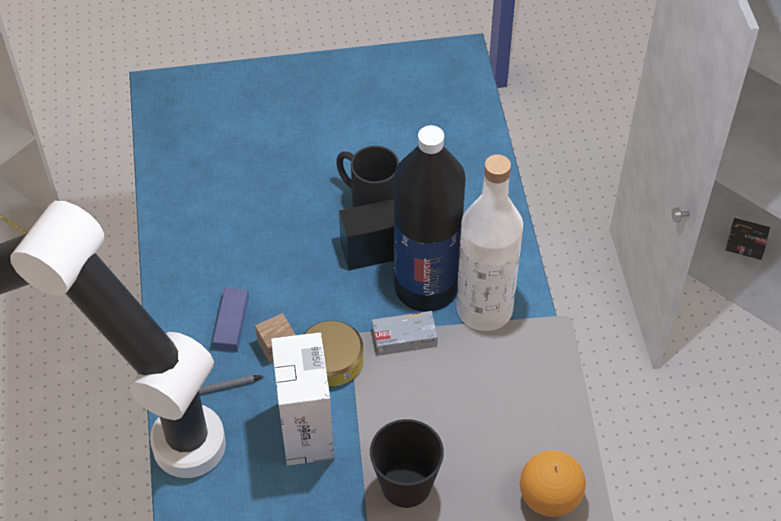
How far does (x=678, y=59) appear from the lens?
2.41 m

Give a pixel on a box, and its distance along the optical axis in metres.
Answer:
(404,332), 1.839 metres

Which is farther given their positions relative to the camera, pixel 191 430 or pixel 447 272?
pixel 447 272

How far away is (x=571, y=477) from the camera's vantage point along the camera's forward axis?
5.456 ft

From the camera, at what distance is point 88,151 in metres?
3.18

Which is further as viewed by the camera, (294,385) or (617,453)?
(617,453)

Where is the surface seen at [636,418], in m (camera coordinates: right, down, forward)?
(0.487, 0.313, 2.777)

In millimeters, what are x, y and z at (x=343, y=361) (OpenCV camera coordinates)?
(-60, 130, 1797)

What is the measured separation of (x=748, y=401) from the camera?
9.181 feet

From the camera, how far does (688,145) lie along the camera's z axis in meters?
2.42

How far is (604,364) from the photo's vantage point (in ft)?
9.35

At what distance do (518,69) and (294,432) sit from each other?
5.963 ft

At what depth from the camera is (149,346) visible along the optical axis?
5.148 feet

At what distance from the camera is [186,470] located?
1.72 meters

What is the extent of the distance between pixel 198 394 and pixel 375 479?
0.25 m

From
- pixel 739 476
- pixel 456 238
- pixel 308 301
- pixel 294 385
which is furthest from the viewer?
pixel 739 476

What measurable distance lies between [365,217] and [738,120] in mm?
1188

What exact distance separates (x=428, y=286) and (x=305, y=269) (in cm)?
19.1
